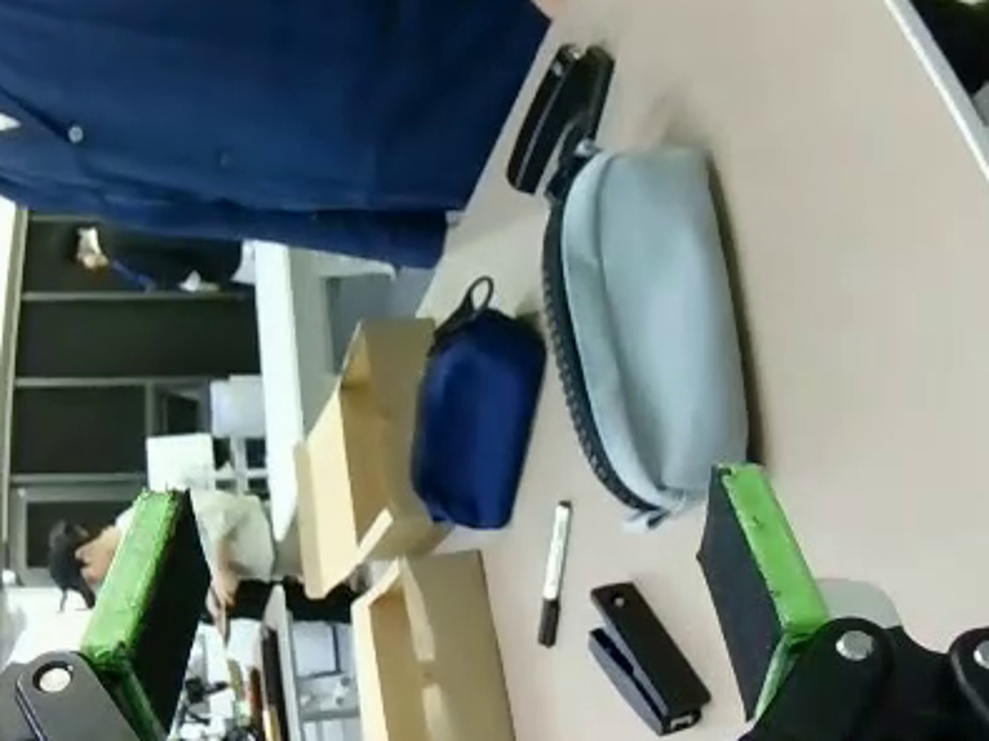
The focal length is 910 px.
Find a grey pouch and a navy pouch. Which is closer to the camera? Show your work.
Grey pouch: pixel (649, 324), depth ≈ 50.4 cm
Navy pouch: pixel (474, 414), depth ≈ 78.1 cm
Comparison: 50.4 < 78.1
Closer: grey pouch
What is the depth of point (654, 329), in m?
0.50
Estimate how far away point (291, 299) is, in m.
2.47
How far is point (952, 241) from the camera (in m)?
0.34
